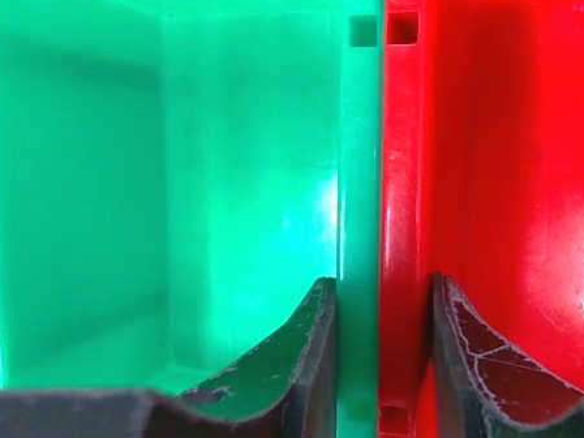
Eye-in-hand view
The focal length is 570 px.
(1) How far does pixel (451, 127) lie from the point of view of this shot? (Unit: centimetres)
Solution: 15.2 cm.
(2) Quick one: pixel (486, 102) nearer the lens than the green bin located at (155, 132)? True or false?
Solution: True.
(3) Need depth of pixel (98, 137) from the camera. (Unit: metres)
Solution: 0.202 m.
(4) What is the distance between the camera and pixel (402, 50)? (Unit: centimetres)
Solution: 11.8 cm.
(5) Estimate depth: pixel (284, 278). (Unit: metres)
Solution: 0.219 m.
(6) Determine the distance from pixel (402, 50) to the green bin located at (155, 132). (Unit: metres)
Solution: 0.132 m.
